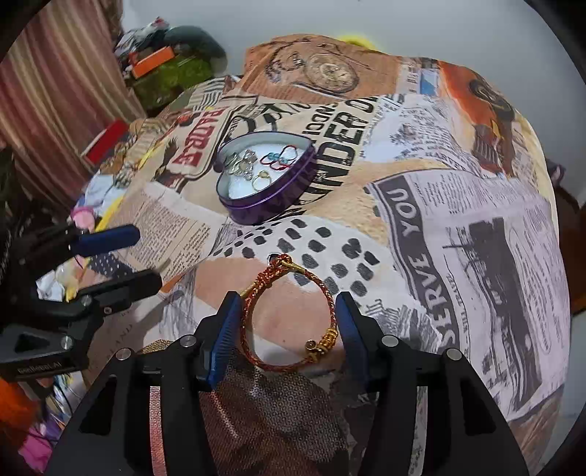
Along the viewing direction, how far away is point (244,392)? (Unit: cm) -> approximately 9.4 cm
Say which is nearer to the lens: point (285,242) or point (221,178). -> point (285,242)
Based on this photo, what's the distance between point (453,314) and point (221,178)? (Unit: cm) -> approximately 21.4 cm
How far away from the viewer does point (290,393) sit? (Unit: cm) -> approximately 9.4 cm
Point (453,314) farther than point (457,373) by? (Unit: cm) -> approximately 5.5 cm
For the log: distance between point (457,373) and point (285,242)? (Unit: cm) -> approximately 12.2 cm
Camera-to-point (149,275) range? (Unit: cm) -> approximately 11.3 cm
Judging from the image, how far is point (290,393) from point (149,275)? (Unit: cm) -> approximately 9.9 cm
